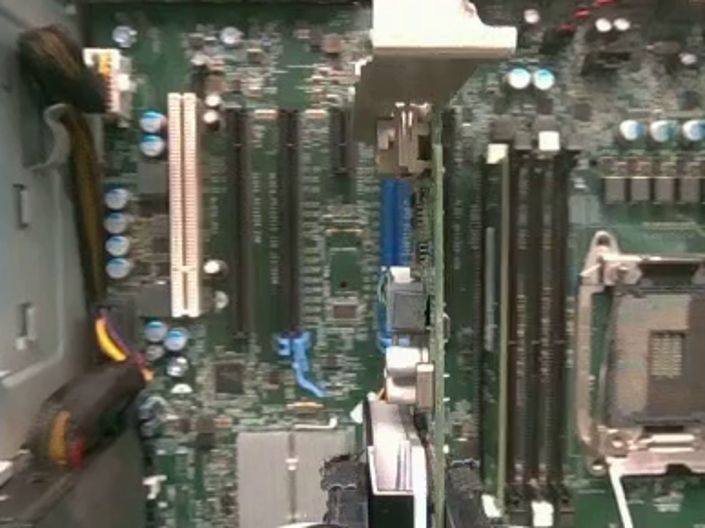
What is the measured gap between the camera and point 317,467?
0.29 m

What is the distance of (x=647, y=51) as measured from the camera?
292 mm

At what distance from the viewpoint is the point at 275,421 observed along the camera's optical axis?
295 mm

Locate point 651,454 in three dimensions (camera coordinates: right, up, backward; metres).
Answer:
(0.123, -0.079, -0.292)

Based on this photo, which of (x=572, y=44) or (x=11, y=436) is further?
(x=572, y=44)

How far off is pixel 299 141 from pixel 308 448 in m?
0.12

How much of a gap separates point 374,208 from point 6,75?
0.14 m

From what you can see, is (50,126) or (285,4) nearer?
(50,126)

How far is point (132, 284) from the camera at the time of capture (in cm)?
28.8

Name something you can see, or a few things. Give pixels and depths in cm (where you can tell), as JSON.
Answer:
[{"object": "processor socket", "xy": [664, 357], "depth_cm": 29.7}, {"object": "gpu", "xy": [399, 505]}]

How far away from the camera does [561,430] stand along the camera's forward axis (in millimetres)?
297

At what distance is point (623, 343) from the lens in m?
0.30

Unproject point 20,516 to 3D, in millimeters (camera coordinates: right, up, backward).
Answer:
(-85, -65, -182)

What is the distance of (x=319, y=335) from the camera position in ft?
0.96

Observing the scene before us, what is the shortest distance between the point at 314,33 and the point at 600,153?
12.6 centimetres

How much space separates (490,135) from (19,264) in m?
0.18

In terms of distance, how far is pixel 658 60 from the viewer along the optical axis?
0.29m

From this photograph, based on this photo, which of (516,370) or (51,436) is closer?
(51,436)
